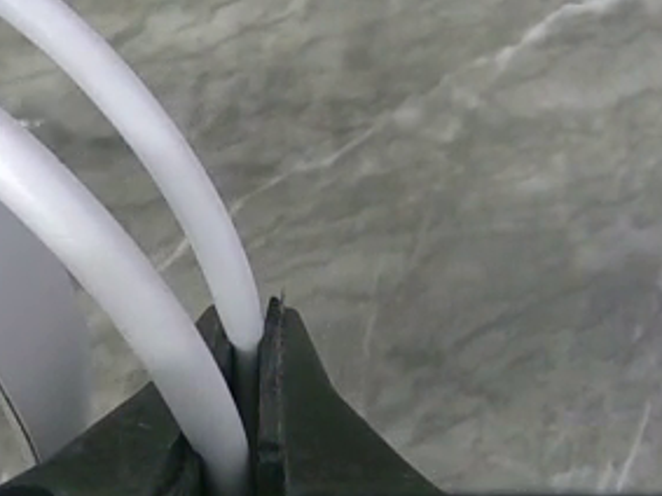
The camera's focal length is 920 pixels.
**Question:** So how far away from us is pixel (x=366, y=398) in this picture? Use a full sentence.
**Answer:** The range from the camera to pixel (x=366, y=398) is 28.4 centimeters.

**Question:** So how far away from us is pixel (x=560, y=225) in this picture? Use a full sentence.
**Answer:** The range from the camera to pixel (x=560, y=225) is 29.0 centimeters.

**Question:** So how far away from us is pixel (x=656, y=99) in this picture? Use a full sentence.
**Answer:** The range from the camera to pixel (x=656, y=99) is 29.2 centimeters.

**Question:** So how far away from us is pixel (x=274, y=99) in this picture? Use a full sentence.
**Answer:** The range from the camera to pixel (x=274, y=99) is 27.5 centimeters.

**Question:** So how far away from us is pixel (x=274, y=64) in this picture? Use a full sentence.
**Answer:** The range from the camera to pixel (x=274, y=64) is 27.5 centimeters.

